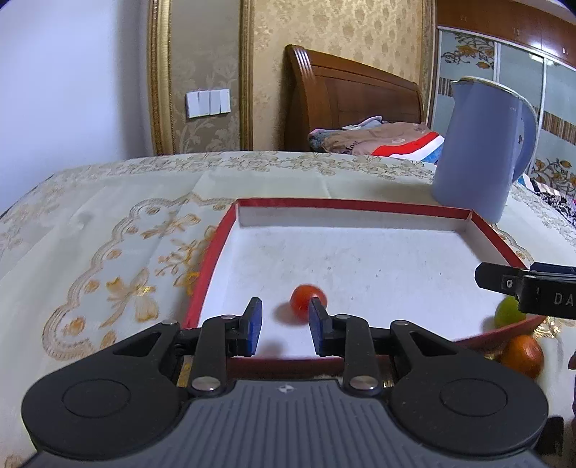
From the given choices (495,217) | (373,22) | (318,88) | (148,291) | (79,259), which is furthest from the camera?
(373,22)

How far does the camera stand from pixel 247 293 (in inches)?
8.88

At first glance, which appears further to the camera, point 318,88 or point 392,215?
point 318,88

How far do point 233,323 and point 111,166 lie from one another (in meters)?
0.615

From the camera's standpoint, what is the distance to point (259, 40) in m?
0.894

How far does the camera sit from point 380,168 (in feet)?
1.777

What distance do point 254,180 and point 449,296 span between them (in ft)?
1.122

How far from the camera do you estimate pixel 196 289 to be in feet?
0.596

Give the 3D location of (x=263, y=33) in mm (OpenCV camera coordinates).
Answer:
(-91, -864, 889)

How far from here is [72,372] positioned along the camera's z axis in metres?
0.051

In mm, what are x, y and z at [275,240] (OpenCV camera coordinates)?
(-11, 1, 293)

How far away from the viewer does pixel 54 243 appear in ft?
0.878

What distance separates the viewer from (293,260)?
26.6cm

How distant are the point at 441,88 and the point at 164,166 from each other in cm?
364.6

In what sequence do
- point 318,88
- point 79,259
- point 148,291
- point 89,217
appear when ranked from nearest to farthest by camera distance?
1. point 148,291
2. point 79,259
3. point 89,217
4. point 318,88

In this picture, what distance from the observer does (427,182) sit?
0.490 m

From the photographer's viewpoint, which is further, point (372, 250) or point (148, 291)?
point (372, 250)

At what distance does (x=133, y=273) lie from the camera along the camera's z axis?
0.240 meters

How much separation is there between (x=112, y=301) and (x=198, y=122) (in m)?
0.807

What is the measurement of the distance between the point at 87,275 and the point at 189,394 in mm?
253

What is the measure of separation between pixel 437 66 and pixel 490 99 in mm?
3453

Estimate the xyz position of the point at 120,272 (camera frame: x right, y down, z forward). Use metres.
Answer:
(-0.169, 0.034, 0.239)

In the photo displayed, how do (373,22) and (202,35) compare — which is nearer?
(202,35)
